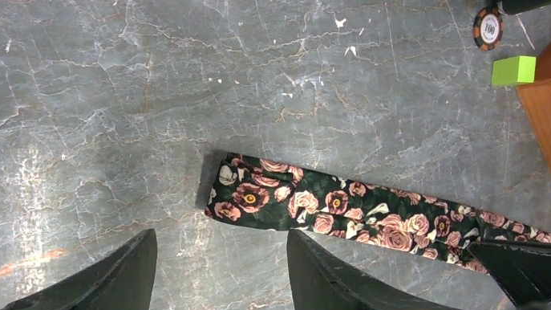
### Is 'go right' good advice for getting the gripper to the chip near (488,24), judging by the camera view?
Yes

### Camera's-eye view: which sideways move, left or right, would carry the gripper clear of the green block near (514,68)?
Left

